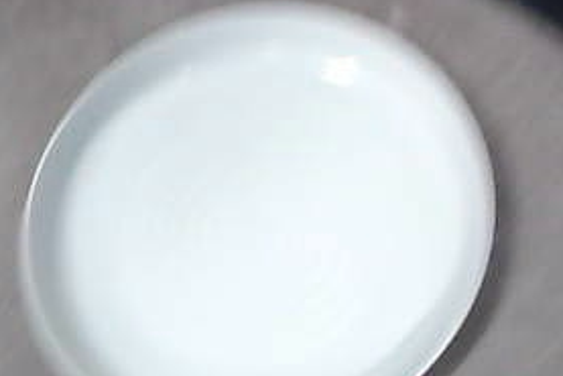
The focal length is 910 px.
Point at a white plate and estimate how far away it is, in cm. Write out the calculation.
Pixel: (259, 222)
Endpoints: (23, 230), (492, 230)
Span in the image = 492 − 23 = 469 px
True span ≈ 18.7 cm
Distance = focal length × true span / span in the image = 910 × 18.7 / 469 = 36.3 cm
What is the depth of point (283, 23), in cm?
39.0
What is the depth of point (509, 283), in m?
0.351
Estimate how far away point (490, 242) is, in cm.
35.7
